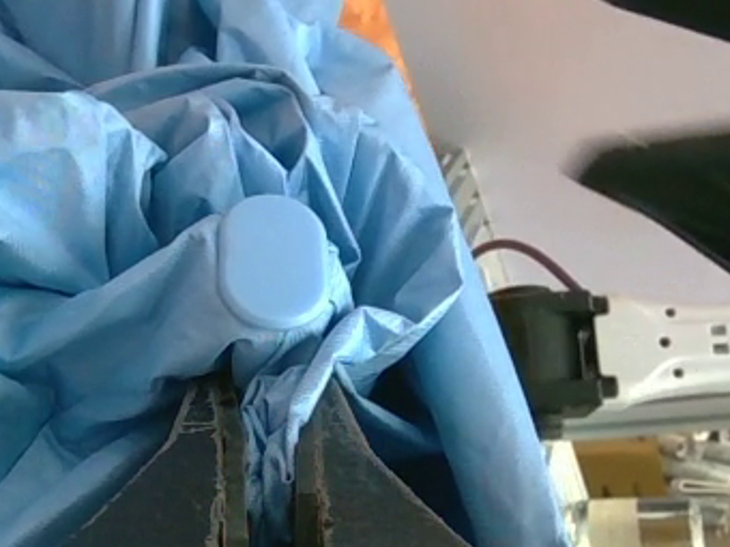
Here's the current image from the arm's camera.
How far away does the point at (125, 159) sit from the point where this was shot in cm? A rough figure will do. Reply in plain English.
Somewhere near 14 cm.
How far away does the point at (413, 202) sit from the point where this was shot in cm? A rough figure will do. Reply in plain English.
Somewhere near 15 cm.
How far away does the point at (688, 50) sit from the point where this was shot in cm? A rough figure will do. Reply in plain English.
Somewhere near 76 cm.
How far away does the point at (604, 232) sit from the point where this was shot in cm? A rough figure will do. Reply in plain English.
Somewhere near 87 cm.
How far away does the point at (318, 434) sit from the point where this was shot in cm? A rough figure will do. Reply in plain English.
Somewhere near 11 cm.
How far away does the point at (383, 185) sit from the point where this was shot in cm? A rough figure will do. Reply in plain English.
Somewhere near 15 cm.
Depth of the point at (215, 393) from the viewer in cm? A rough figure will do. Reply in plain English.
Its depth is about 12 cm.
